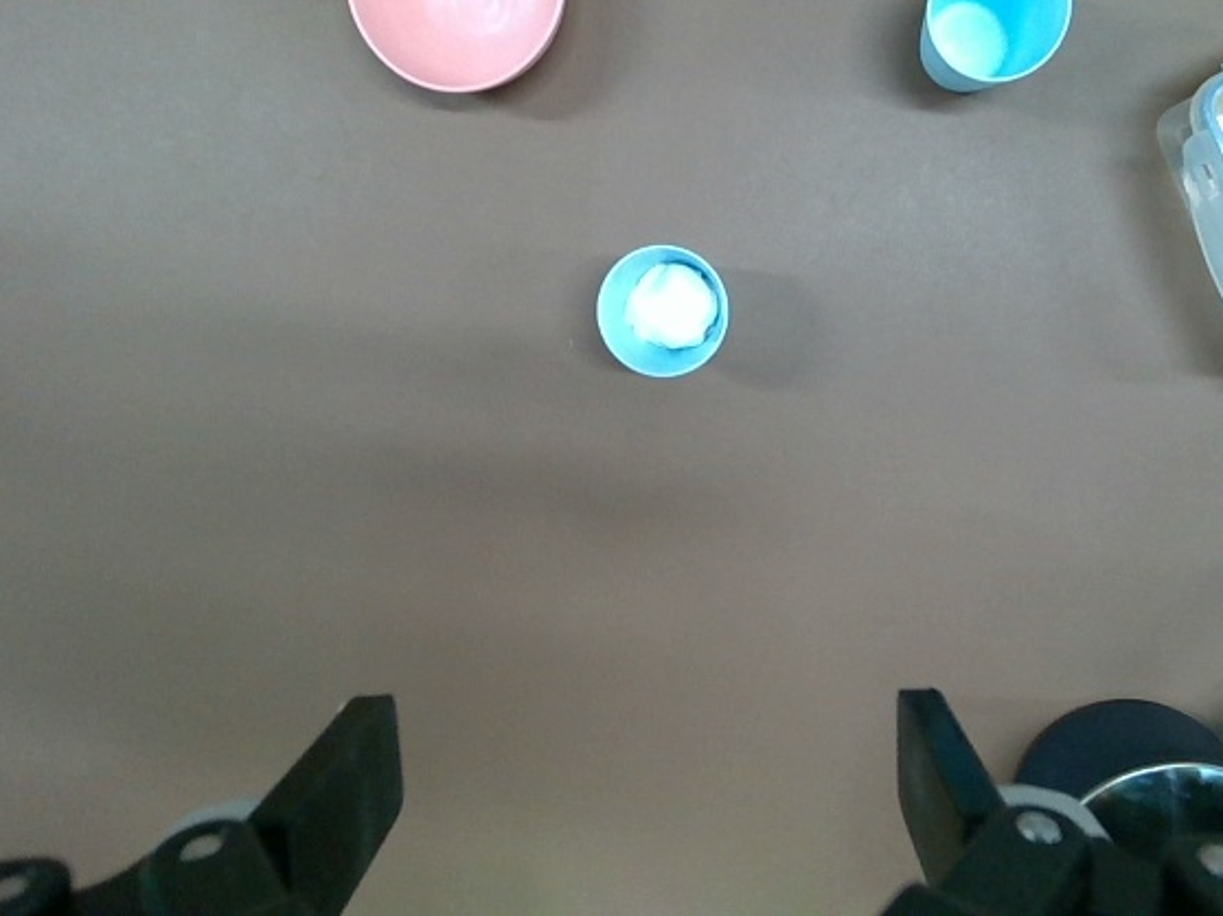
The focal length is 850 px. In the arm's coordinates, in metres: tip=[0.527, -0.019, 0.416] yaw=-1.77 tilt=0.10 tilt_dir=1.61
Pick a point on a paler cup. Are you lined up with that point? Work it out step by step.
Paler cup: at (660, 307)
Where the gripper would land: (743, 395)
Error right in the picture ≈ -0.052 m
Error up in the picture ≈ 0.061 m
Picture right, in the arm's axes = (cos(yaw), sin(yaw)) = (cos(-1.77), sin(-1.77)) = (-0.198, -0.980)
Picture up, in the arm's axes = (-sin(yaw), cos(yaw)) = (0.980, -0.198)
Move = error right * picture right + error up * picture up = -0.052 * (-0.198, -0.980) + 0.061 * (0.980, -0.198) = (0.070, 0.039) m
Target = tip + move = (0.527, -0.019) + (0.070, 0.039) = (0.597, 0.020) m
Length of the move = sqrt(0.070^2 + 0.039^2) = 0.080 m
Lined up (within 0.02 m)? 0.080 >= 0.02, so no
